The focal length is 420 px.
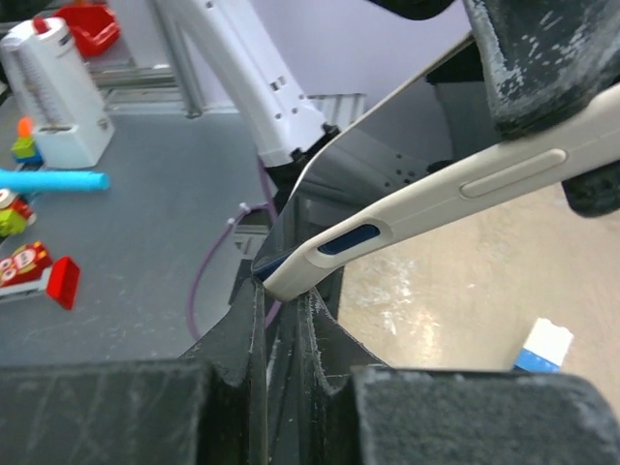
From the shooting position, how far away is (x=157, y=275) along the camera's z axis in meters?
0.526

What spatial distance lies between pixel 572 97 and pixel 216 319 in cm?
45.6

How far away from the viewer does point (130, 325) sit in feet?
1.582

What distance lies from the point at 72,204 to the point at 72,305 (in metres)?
0.194

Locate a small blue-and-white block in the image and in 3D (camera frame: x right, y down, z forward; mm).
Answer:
[543,347], at (213, 105, 392)

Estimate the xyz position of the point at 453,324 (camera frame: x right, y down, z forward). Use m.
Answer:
(0.151, 0.097, 0.450)

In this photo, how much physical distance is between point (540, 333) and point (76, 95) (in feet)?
2.346

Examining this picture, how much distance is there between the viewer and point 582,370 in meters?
0.406

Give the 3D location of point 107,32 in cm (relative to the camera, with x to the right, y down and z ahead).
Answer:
(-51.5, -50.7, 103.8)

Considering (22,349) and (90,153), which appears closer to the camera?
(22,349)

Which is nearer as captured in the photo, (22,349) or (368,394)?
(368,394)

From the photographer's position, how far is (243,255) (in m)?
0.531

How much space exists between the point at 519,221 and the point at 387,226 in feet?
1.606

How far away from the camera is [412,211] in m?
0.091

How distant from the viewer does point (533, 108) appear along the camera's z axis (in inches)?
2.54

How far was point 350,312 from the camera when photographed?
1.552ft

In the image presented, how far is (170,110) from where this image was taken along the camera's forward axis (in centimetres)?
76.0

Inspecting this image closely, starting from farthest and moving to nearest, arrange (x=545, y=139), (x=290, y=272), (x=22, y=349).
(x=22, y=349) > (x=290, y=272) > (x=545, y=139)
